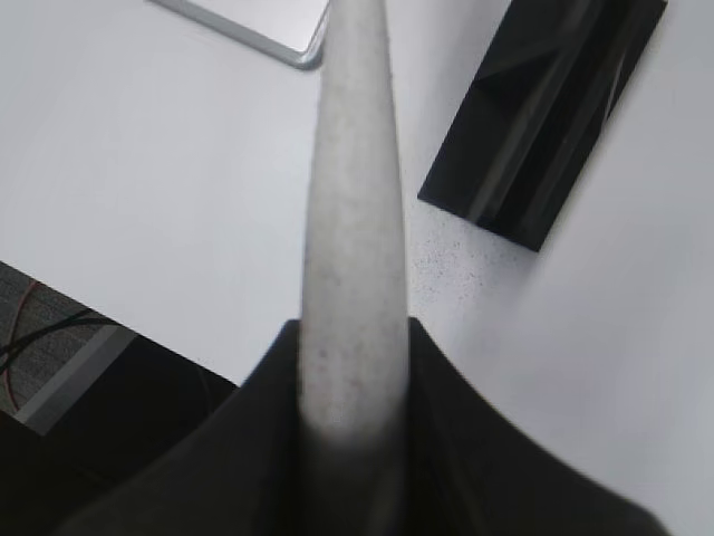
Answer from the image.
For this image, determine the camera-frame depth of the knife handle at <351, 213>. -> The camera is separated from the knife handle at <351, 213> by 88mm.
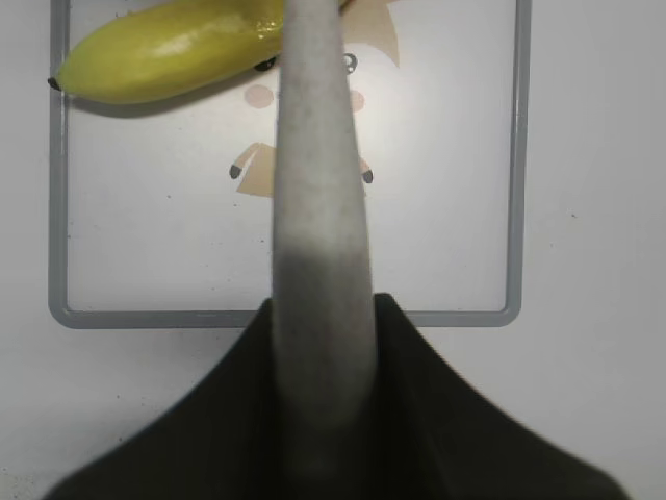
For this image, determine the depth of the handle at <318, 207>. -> The camera is separated from the handle at <318, 207> by 86mm.
